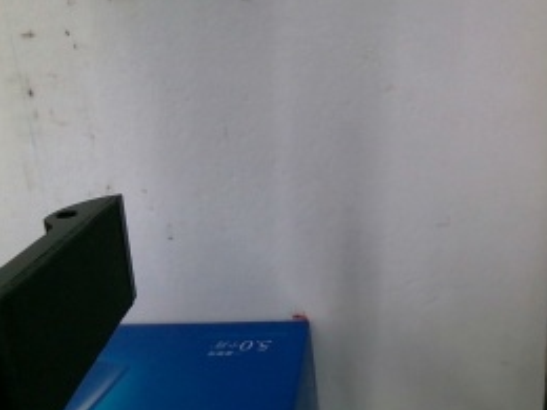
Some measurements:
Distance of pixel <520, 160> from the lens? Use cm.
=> Roughly 24.0 centimetres.
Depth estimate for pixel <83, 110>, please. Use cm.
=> Looks like 27.1 centimetres.
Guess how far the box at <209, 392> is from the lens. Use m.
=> Roughly 0.221 metres from the viewpoint.
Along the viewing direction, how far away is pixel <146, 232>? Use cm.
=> It's about 28.3 centimetres away.
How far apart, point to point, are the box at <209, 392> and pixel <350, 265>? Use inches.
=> Looks like 4.1 inches.
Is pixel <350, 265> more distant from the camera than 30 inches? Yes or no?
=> no
